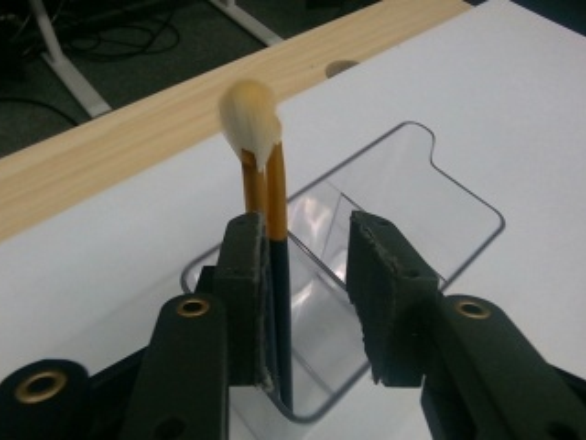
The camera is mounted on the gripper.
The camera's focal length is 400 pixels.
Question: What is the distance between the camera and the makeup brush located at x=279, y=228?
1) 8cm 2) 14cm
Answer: 2) 14cm

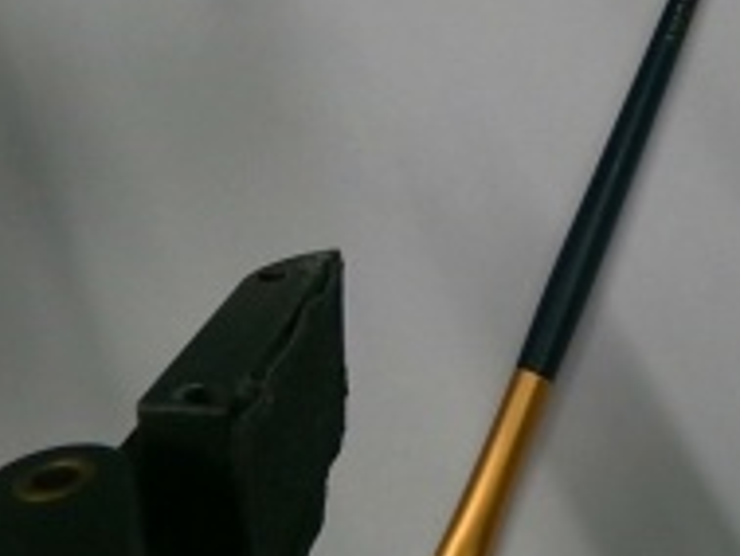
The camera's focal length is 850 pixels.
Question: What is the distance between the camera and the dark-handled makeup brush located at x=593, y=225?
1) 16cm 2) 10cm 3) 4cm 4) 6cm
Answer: 1) 16cm

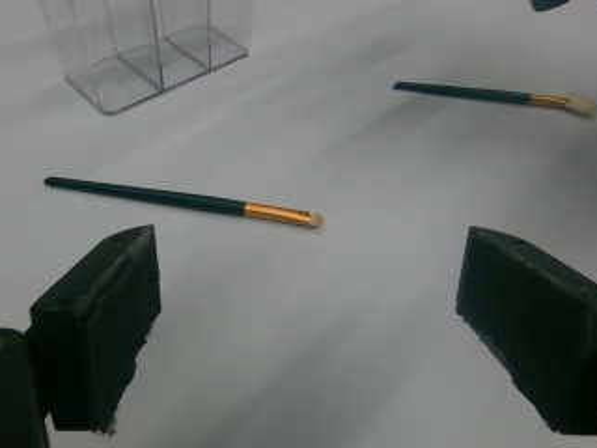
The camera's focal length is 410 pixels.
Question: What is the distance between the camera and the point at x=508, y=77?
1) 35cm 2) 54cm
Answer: 1) 35cm

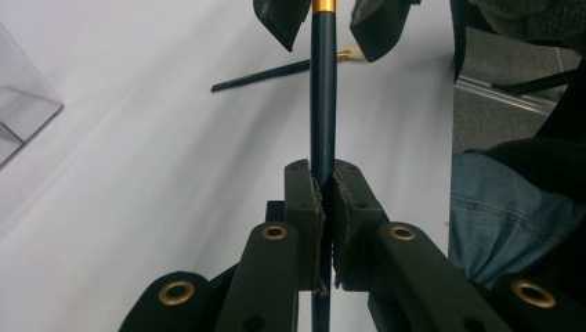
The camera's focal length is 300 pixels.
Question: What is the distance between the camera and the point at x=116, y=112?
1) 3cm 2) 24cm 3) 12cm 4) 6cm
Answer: 2) 24cm

